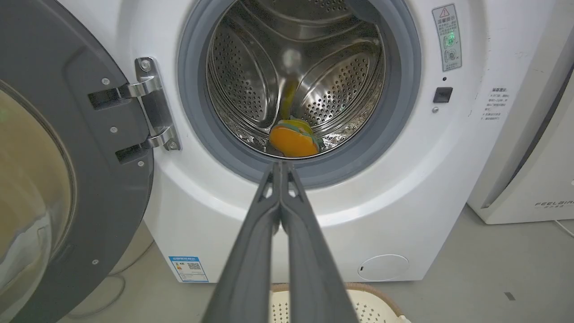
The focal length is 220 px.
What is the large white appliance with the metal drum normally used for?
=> washing clothes
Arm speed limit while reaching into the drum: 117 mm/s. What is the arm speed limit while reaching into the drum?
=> 117 mm/s
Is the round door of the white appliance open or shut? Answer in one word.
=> open
Find the depth of point (228,42).
=> 63.5 cm
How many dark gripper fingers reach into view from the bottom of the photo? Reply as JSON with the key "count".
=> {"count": 2}
